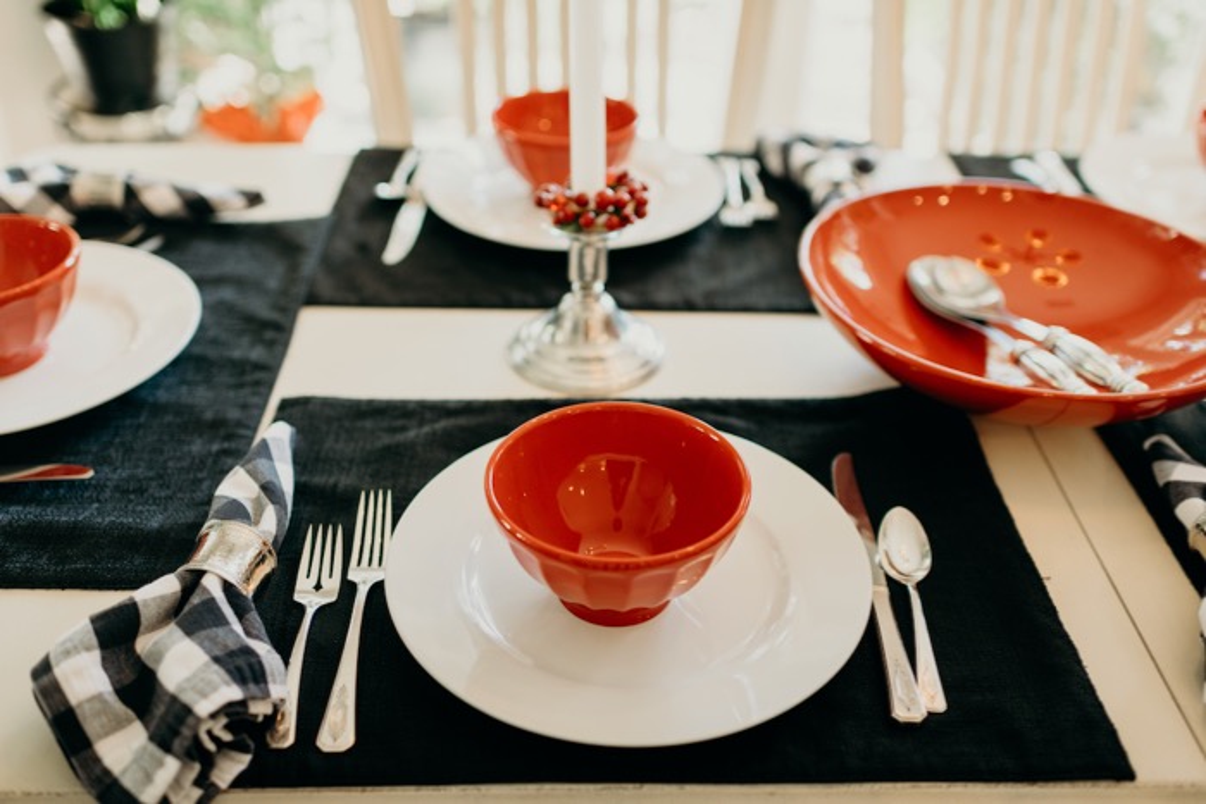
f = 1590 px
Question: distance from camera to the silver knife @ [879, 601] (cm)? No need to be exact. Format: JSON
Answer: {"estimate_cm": 92}

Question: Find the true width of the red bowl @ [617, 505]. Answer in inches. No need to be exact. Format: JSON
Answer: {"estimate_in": 6}

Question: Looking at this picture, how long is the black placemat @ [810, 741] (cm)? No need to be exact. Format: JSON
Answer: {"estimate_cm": 45}

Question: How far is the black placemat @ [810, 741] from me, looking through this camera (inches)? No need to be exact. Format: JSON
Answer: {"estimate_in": 33}

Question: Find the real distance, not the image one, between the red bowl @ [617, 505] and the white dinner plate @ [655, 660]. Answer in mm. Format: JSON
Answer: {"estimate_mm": 110}

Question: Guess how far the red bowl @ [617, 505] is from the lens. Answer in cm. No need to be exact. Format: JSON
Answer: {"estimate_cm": 94}

